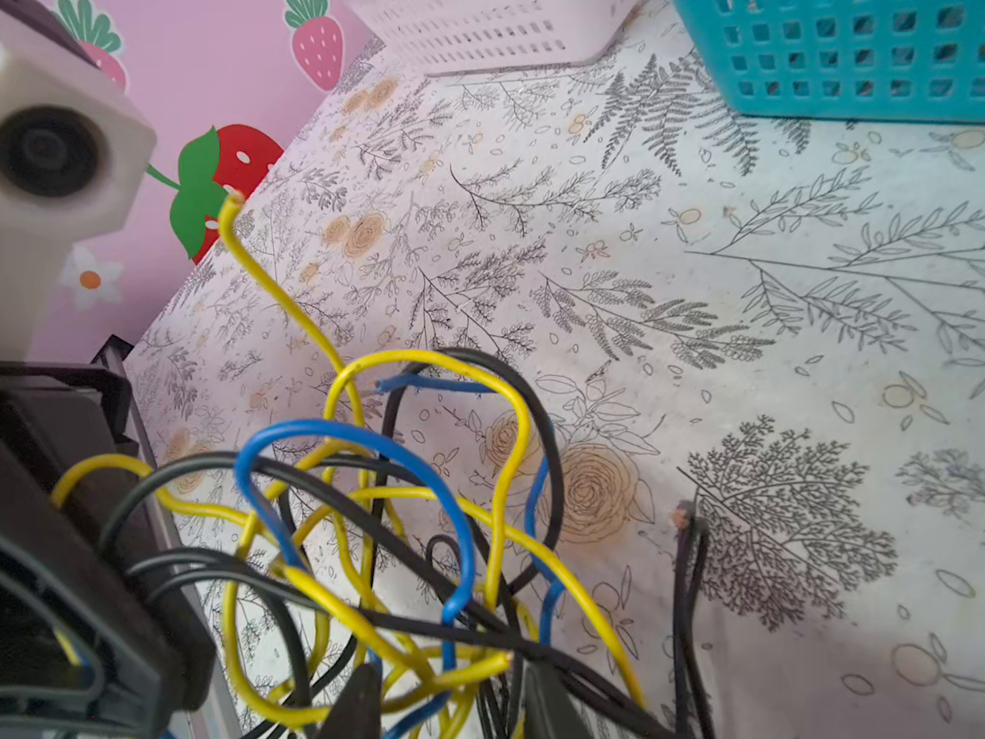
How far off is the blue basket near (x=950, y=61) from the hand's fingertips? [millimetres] 227 millimetres
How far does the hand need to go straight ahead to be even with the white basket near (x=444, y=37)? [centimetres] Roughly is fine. 35 centimetres
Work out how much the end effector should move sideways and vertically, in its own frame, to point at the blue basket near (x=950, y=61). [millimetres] 158 millimetres right, 113 millimetres up
